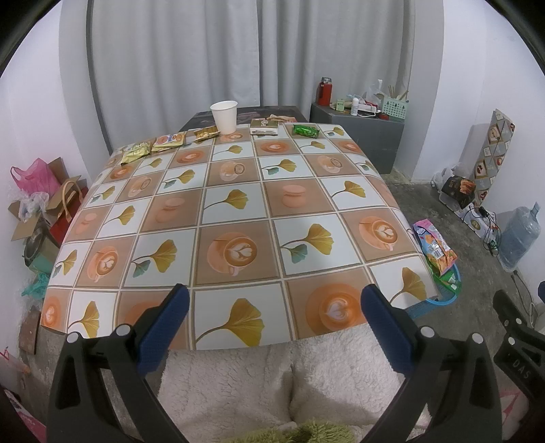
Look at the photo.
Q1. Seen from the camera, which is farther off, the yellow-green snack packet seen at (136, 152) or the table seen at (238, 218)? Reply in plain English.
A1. Seen from the camera, of the yellow-green snack packet seen at (136, 152) and the table seen at (238, 218) the further one is the yellow-green snack packet.

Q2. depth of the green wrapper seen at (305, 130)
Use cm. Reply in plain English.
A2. From the lens, the green wrapper seen at (305, 130) is about 51.9 centimeters away.

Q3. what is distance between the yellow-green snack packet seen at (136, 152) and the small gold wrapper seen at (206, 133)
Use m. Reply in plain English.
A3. The distance of the yellow-green snack packet seen at (136, 152) from the small gold wrapper seen at (206, 133) is about 0.207 meters.

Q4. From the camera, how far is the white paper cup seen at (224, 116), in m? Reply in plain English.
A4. The camera sees the white paper cup seen at (224, 116) at a depth of 0.490 meters.

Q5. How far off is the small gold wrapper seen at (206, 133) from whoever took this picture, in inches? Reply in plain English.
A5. The small gold wrapper seen at (206, 133) sits 20.1 inches from the camera.

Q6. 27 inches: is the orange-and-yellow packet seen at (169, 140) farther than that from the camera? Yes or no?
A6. no

